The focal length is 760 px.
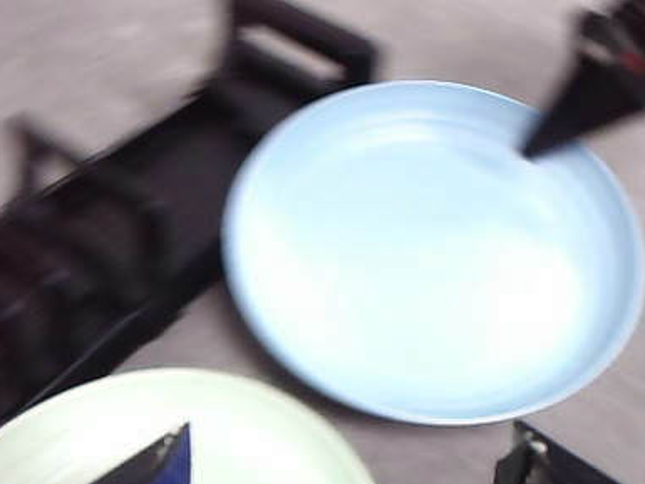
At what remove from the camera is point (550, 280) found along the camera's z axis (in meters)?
0.42

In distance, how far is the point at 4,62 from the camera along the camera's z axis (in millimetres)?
562

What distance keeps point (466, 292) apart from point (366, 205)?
0.271ft

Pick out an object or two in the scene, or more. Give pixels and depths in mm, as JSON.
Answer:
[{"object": "blue plate", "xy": [431, 245], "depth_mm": 445}]

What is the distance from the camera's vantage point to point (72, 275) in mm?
379

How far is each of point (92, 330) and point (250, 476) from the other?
0.11 m

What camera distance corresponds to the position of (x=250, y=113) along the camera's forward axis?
499mm

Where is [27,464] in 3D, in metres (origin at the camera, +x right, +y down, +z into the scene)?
(-0.131, 0.099, 0.339)

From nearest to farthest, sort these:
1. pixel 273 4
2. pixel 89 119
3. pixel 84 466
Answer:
pixel 84 466, pixel 273 4, pixel 89 119

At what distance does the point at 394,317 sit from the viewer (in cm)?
41.0

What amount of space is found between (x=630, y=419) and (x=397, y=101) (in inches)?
9.11

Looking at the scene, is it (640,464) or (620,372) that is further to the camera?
(620,372)

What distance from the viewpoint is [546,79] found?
55.5cm

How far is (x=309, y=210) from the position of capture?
0.45m

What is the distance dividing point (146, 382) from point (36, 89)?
0.28 meters

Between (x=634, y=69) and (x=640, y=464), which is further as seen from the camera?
(x=634, y=69)

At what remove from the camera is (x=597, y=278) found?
415 mm

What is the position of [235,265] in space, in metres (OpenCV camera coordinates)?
(-0.046, 0.012, 0.402)
